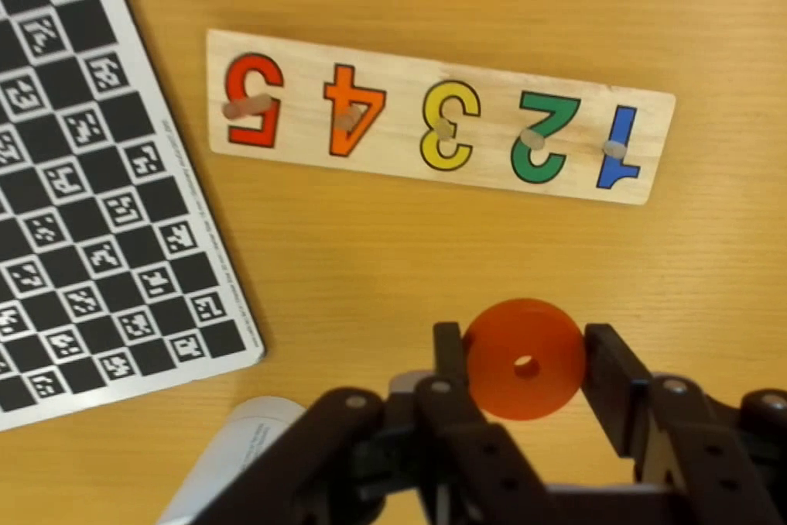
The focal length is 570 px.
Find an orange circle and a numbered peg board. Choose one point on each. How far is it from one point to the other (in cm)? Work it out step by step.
Orange circle: pixel (521, 328), depth ≈ 15.8 cm
Numbered peg board: pixel (395, 101), depth ≈ 26.1 cm
Offset in the image plane ≈ 10.4 cm
Depth offset = 26.1 − 15.8 = 10.3 cm
Distance = √(offset in the image plane² + depth offset²) = √(10.4² + 10.3²) = 14.6 cm
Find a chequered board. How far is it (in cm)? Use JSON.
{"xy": [64, 231], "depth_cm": 28.1}
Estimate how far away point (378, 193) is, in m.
0.290
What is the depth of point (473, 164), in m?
0.273
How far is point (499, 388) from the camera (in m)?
0.163
